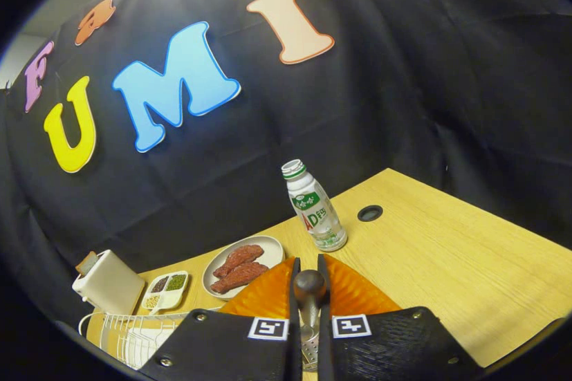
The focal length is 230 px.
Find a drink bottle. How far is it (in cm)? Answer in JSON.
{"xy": [315, 207], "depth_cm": 35.3}
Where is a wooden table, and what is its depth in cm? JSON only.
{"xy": [469, 270], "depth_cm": 21.2}
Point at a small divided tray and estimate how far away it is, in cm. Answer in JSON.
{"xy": [166, 290], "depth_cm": 39.8}
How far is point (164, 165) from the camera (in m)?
0.553
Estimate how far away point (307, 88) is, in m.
0.579
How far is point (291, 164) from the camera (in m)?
0.355
